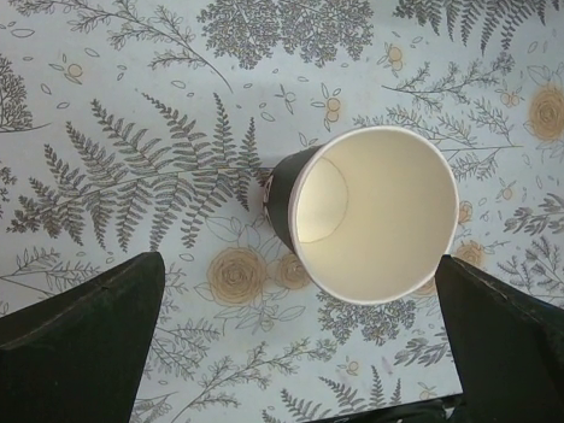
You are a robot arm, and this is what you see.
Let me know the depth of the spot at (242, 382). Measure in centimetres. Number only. 32.9
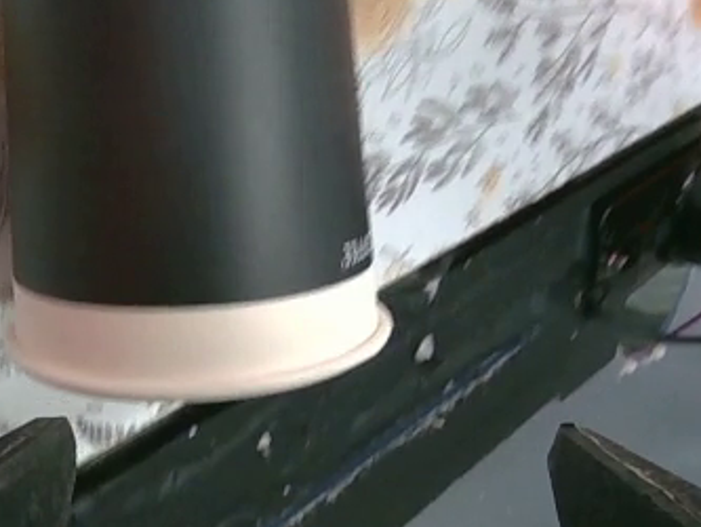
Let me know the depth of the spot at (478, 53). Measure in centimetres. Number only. 31.6
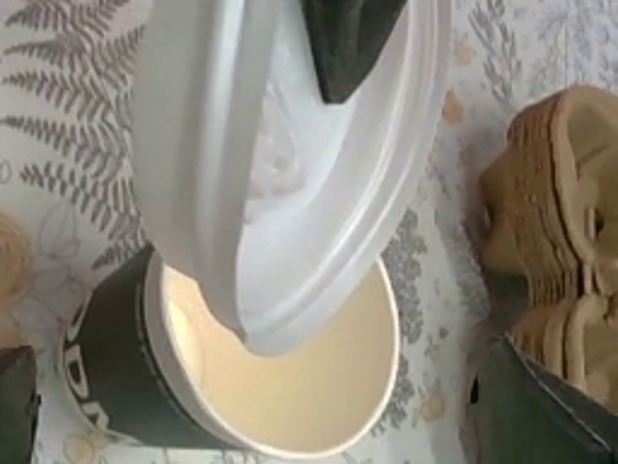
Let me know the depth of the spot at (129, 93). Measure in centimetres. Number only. 40.2
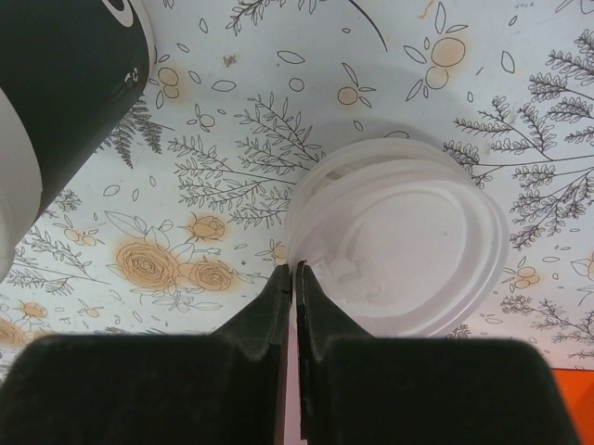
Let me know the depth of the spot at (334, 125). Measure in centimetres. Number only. 16.5
